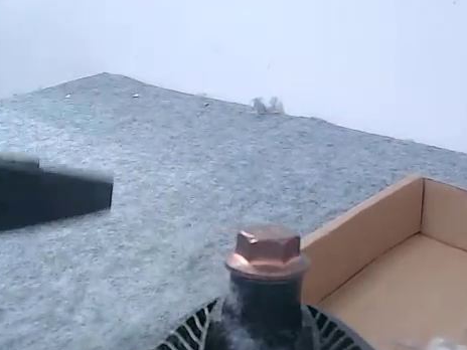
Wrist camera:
- To end up at the cardboard box at <431, 258>, should the copper-coloured hexagonal-headed metal bolt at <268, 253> be nudged left or right?
- Right.
- With the copper-coloured hexagonal-headed metal bolt as the destination, does the cardboard box at <431, 258> travel closer to the camera or farther from the camera?
- Closer.
- Does the copper-coloured hexagonal-headed metal bolt span less than 3 centimetres in width? Write 1 for yes and 0 for no.
- 1
